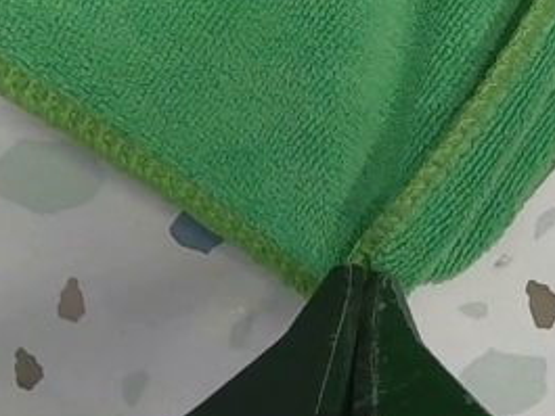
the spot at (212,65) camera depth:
15.4 centimetres
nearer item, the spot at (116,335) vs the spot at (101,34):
The spot at (101,34)
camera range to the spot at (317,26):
15.4 centimetres
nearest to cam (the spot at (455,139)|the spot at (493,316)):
The spot at (455,139)
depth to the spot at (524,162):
16.7 centimetres
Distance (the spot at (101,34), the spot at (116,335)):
6.1 centimetres
